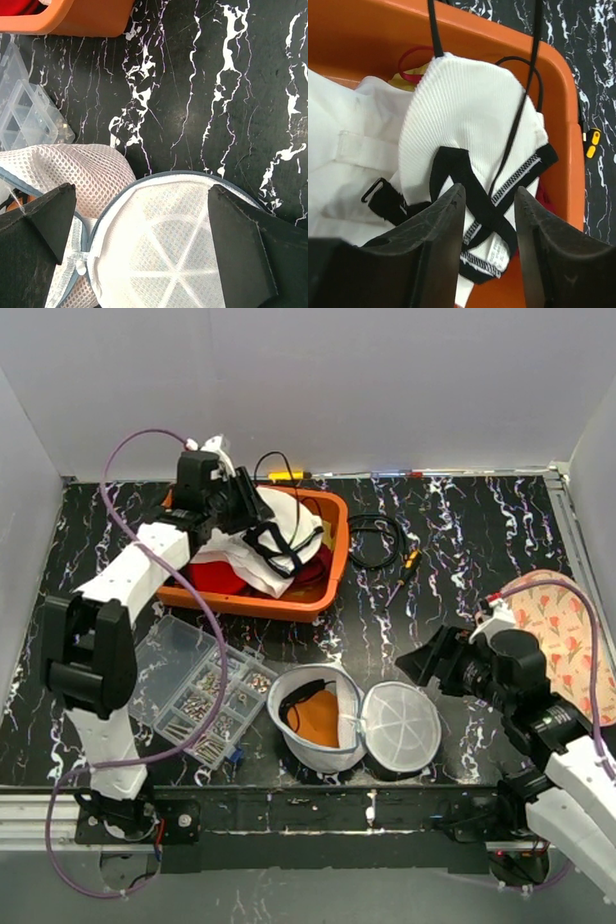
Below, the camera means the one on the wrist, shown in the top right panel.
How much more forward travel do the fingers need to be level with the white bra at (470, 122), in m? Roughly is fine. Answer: 0.05 metres.
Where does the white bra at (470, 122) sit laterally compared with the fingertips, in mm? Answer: 12 millimetres left.
